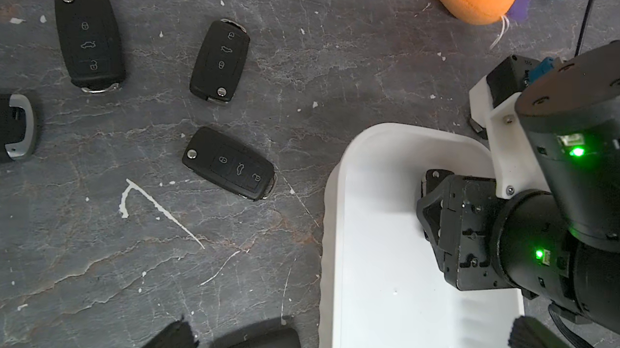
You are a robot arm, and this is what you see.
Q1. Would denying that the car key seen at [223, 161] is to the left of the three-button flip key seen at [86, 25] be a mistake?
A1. no

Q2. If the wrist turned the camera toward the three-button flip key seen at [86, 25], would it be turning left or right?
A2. left

